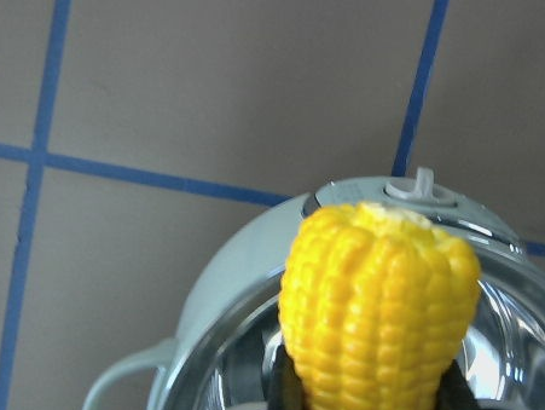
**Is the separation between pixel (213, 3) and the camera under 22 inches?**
Yes

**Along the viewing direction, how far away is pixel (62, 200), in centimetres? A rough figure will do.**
Around 39 centimetres.

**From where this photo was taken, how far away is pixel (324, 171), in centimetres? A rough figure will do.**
It's about 39 centimetres away.

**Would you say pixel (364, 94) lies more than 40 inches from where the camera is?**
No

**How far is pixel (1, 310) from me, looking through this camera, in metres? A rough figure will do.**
Close to 0.41 metres.

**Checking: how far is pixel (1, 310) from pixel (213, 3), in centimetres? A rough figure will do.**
Close to 26 centimetres.

